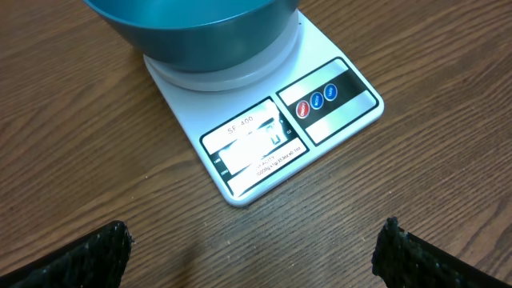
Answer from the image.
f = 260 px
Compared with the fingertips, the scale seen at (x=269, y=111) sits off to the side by 0.010 meters to the right.
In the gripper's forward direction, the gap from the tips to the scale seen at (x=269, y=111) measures 0.129 meters.
